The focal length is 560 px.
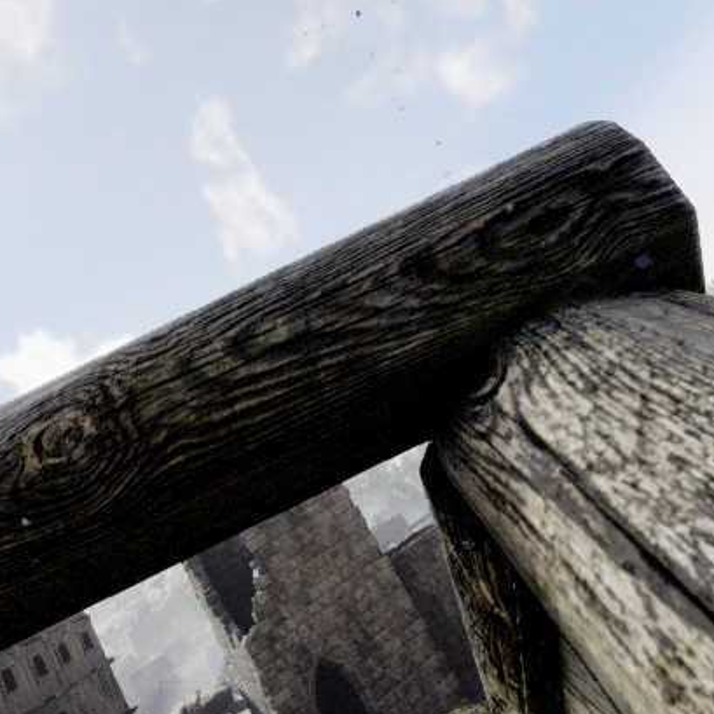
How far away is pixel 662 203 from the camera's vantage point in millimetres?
935

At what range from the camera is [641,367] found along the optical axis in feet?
2.29

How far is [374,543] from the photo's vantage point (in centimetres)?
2190

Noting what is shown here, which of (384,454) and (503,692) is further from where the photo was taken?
(503,692)

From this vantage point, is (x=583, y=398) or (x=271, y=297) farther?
(x=271, y=297)

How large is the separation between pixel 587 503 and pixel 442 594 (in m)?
24.6

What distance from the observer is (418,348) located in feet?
3.02

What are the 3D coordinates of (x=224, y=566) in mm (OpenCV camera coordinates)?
(-5958, 9223, 24873)

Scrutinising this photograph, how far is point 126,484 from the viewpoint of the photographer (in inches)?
36.0

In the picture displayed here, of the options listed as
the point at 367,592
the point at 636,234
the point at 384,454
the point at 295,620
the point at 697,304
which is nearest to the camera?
the point at 697,304

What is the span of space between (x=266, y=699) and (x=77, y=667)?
1508 centimetres

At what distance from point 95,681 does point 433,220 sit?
117 feet

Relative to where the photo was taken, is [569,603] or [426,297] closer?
[569,603]

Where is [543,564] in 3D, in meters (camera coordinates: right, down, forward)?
(0.21, 0.24, 0.68)

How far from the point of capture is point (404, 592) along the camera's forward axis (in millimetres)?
21523

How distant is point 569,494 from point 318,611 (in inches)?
846

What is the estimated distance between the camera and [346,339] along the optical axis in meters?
0.93

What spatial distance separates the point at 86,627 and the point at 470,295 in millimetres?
36570

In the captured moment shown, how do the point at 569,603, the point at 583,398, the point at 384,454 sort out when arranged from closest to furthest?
the point at 569,603
the point at 583,398
the point at 384,454

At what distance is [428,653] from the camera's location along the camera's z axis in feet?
68.6

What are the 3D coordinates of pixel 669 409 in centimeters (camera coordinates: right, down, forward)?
(33, 5, 62)

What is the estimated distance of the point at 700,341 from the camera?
2.24 ft

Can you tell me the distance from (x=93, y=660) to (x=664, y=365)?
36417 mm
